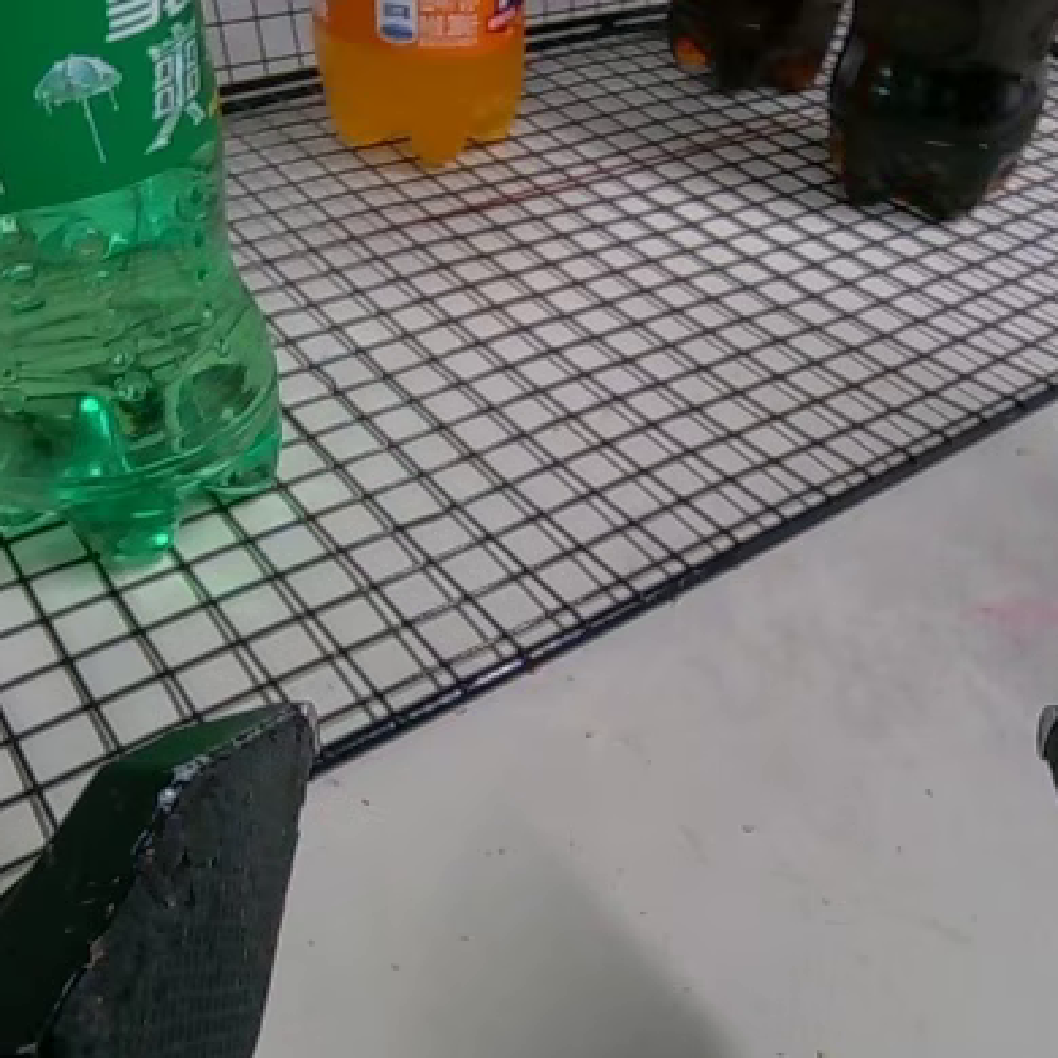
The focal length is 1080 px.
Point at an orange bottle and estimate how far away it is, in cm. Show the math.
Location: (413, 69)
Edge pixels: (324, 82), (519, 82)
Size in the image = 519 - 324 = 195 px
Physical size: about 5.6 cm
Depth = focal length * physical size / size in the image = 1080 * 5.6 / 195 = 31.0 cm
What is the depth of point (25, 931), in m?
0.063
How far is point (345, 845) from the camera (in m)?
0.155
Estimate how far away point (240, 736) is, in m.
0.087
